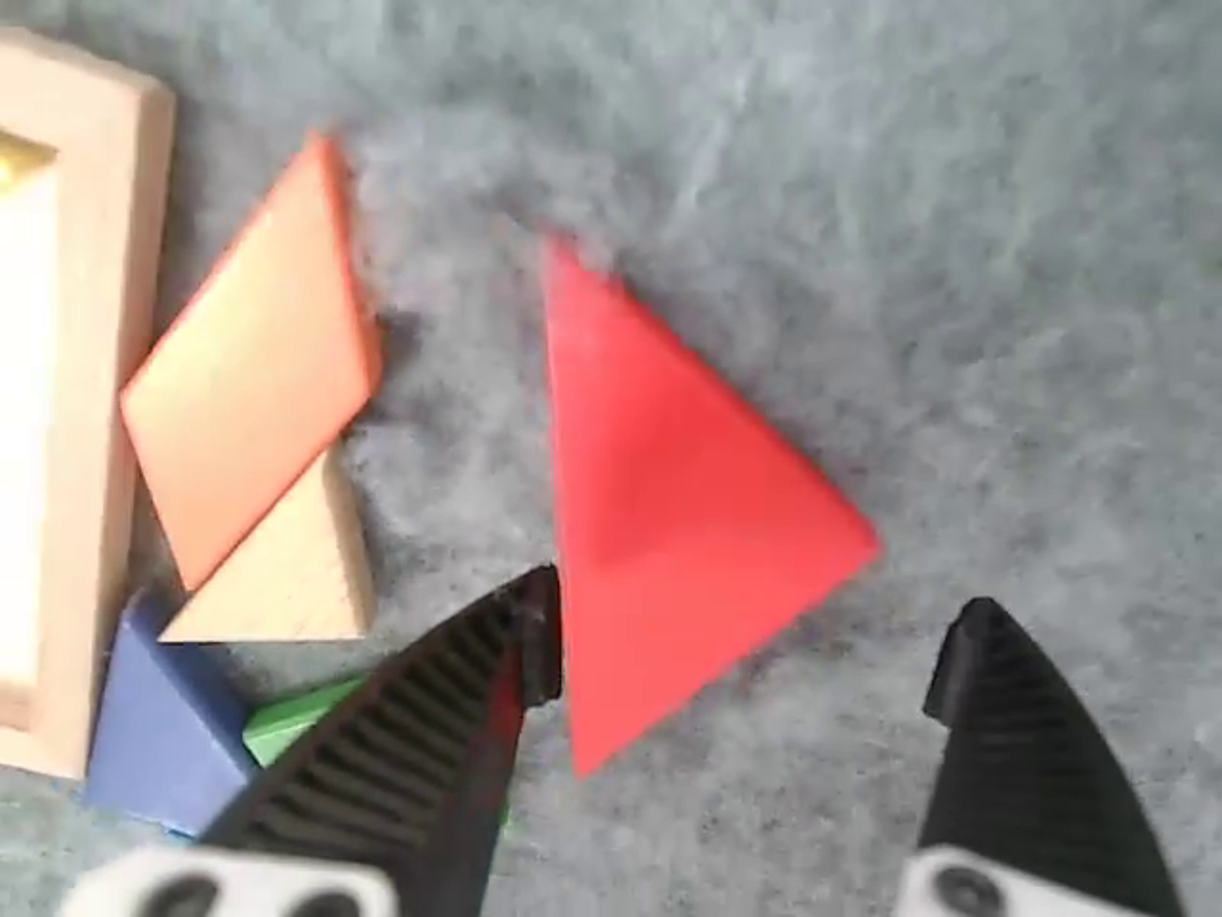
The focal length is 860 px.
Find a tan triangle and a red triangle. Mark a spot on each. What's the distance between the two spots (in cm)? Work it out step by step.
Tan triangle: pixel (294, 581), depth ≈ 13.5 cm
Red triangle: pixel (701, 533), depth ≈ 12.9 cm
Offset in the image plane ≈ 6.3 cm
Depth offset = 13.5 - 12.9 = 0.6 cm
Distance = √(offset in the image plane² + depth offset²) = √(6.3² + 0.6²) = 6.3 cm
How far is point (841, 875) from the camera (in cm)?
16.8
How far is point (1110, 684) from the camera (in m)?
0.15
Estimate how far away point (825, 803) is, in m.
0.16
